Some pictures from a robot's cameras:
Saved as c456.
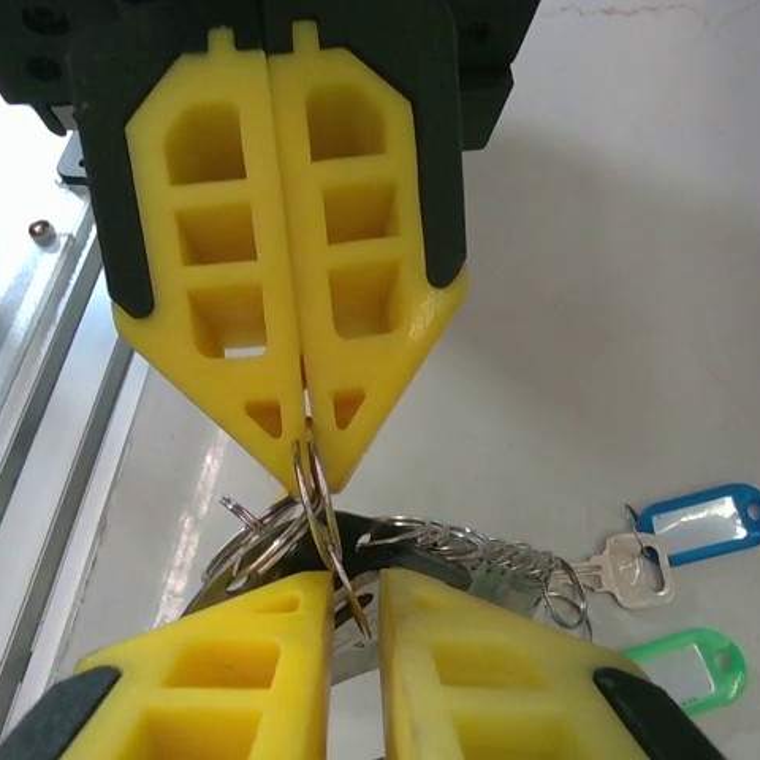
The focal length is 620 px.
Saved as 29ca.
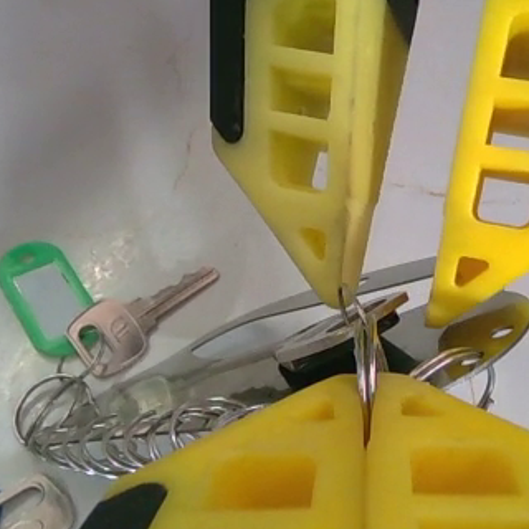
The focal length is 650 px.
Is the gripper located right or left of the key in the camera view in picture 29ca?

right

